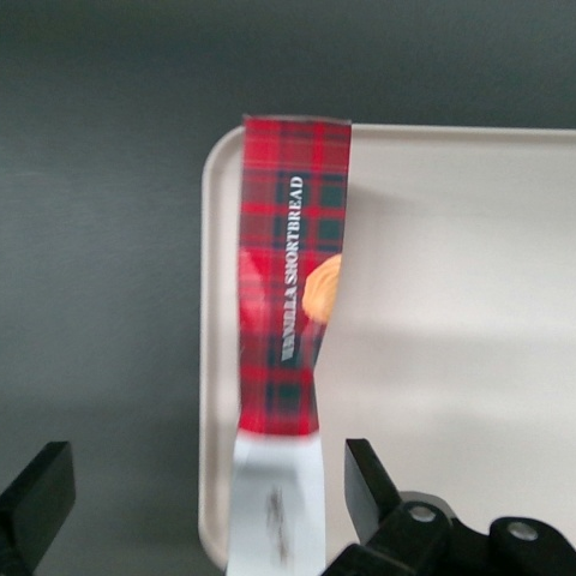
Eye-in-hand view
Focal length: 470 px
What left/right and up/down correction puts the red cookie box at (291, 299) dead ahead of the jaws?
Right by 3.1 centimeters, up by 4.8 centimeters

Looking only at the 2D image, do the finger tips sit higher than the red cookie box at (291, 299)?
No

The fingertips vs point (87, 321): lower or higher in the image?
Lower

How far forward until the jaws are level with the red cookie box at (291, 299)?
Approx. 2.0 centimeters

